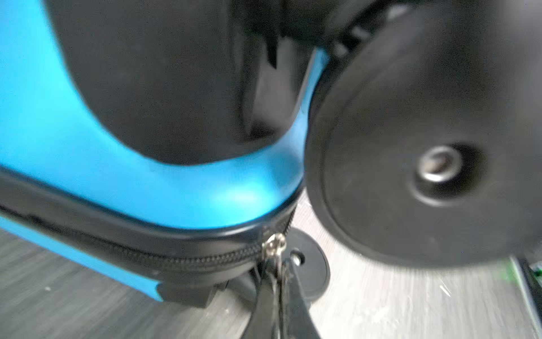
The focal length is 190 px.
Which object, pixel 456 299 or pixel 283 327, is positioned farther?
pixel 456 299

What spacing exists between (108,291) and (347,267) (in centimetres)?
21.4

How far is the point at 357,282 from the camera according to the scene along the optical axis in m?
0.198

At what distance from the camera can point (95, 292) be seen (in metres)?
0.139

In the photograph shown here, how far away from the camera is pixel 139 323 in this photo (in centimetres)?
13.4

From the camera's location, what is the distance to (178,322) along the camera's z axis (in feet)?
0.457

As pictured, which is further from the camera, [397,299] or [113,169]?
[397,299]

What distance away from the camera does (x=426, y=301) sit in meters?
0.205

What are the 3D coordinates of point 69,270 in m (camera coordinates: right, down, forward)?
(-0.156, 0.075, 0.143)

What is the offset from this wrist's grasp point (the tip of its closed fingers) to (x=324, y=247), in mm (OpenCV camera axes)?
(55, 38, 121)

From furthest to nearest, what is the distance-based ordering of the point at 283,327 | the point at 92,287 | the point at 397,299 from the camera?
1. the point at 397,299
2. the point at 92,287
3. the point at 283,327

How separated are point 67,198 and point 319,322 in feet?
0.620

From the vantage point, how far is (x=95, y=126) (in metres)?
0.060

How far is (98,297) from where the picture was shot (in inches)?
5.41

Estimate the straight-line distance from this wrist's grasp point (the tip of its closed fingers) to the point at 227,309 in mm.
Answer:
91

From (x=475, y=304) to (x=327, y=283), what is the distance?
0.194 metres

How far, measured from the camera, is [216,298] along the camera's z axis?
155 millimetres

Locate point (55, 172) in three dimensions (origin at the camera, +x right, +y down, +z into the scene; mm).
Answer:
(-77, 3, 66)

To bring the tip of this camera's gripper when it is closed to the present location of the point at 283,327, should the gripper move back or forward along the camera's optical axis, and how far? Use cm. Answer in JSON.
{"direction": "back", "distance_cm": 3.5}

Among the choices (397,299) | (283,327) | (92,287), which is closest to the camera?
(283,327)

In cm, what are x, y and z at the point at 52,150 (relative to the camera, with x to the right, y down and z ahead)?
(-7.3, -0.4, 6.2)

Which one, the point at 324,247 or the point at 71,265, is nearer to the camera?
the point at 71,265

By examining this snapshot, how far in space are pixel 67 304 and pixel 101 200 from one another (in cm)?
12.7

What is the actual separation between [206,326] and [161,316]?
33 mm

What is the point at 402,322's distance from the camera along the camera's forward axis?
0.599 ft

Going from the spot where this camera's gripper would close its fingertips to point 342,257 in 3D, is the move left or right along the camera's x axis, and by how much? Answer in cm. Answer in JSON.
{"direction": "right", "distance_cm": 7.6}
